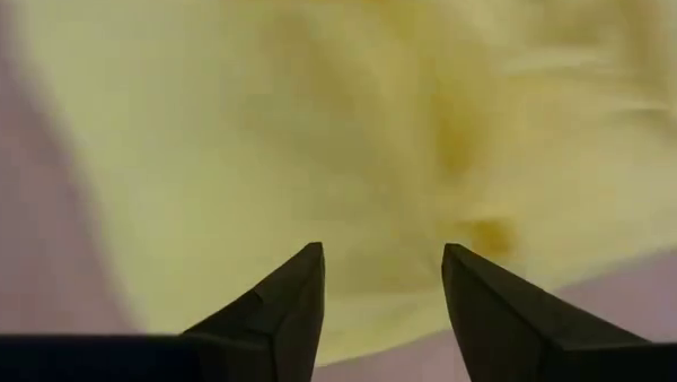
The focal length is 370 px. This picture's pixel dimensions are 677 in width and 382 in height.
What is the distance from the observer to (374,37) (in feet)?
0.563

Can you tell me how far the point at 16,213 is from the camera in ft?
0.676

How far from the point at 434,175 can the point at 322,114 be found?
0.061m

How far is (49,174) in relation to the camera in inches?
7.95

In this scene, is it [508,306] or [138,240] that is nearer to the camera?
[508,306]

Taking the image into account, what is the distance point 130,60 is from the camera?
19.2cm

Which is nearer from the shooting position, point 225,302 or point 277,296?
point 277,296

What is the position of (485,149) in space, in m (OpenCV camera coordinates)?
(0.068, -0.019, 0.169)

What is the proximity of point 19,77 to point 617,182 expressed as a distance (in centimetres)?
30.8

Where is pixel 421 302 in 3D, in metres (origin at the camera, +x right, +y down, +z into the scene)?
(0.041, 0.054, 0.179)

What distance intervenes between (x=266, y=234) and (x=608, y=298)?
0.166m

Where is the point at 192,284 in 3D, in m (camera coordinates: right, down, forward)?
(-0.077, 0.049, 0.195)

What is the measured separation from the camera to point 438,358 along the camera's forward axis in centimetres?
18.0

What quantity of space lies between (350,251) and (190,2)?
14.8 centimetres

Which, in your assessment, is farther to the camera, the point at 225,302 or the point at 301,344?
the point at 225,302

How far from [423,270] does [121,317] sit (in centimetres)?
16.4

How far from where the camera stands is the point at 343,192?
0.180 meters

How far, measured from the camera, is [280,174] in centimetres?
18.4

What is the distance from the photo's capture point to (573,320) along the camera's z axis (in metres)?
0.061

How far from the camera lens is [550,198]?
16.8 cm

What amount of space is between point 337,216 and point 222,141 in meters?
0.070
